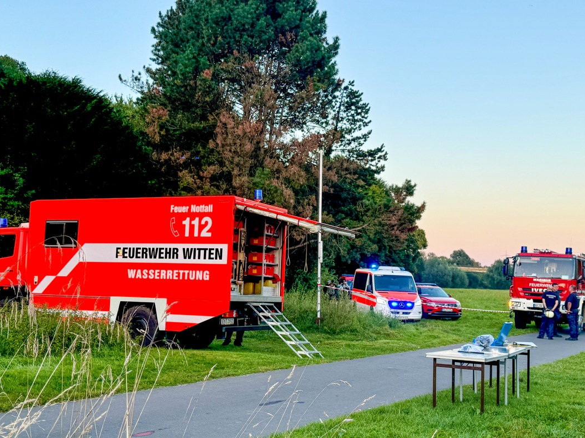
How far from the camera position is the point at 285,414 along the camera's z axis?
8289mm

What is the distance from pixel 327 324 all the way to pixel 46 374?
465 inches

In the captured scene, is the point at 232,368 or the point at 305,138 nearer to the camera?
the point at 232,368

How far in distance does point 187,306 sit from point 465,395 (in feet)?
21.4

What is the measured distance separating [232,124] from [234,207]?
18.5m

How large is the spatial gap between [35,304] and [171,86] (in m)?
22.0

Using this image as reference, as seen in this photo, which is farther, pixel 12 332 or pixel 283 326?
pixel 283 326

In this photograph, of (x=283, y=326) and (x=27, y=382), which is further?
(x=283, y=326)

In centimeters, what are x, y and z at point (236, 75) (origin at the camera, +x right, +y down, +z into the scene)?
(-290, -745, 3556)

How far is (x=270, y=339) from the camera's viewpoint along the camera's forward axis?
17.9 m

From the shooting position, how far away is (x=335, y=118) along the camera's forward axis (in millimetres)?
40718

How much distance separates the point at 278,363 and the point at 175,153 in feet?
75.0

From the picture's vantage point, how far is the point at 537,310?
25.5m

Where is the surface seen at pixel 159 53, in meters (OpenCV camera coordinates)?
(-7.99, -10.00, 41.25)

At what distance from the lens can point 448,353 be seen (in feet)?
28.9

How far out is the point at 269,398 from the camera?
30.5 feet

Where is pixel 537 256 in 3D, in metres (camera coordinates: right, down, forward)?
(9.30, 1.42, 26.01)

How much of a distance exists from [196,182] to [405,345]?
18.0 m

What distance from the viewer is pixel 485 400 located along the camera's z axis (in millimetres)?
9241

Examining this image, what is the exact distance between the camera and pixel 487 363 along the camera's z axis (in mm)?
8843

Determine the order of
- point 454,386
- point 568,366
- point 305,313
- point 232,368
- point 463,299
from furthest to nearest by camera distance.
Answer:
point 463,299 → point 305,313 → point 568,366 → point 232,368 → point 454,386

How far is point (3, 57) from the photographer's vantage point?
151 ft

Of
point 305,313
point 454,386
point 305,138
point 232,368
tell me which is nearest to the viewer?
point 454,386
